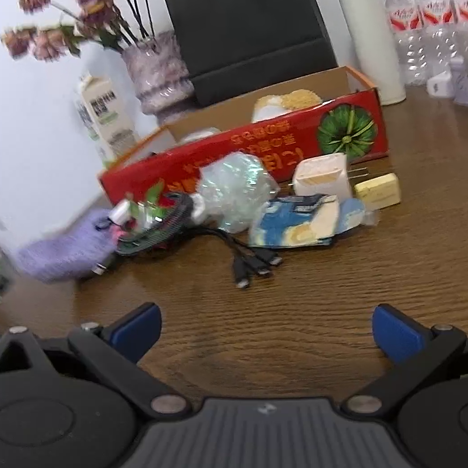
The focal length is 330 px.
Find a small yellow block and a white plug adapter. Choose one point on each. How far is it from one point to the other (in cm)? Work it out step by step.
Small yellow block: at (379, 191), depth ≈ 23.2 cm
White plug adapter: at (322, 175), depth ≈ 25.0 cm
Difference in the image plane ≈ 4.1 cm
Depth difference = 25.0 - 23.2 = 1.8 cm
Total distance = √(difference in the image plane² + depth difference²) = √(4.1² + 1.8²) = 4.5 cm
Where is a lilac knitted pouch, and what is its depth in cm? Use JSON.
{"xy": [61, 251], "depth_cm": 29.4}
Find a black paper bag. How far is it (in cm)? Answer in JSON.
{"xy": [249, 21], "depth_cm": 46.9}
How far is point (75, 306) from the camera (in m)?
0.272
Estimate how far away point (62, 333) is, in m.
0.241
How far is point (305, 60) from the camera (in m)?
0.483
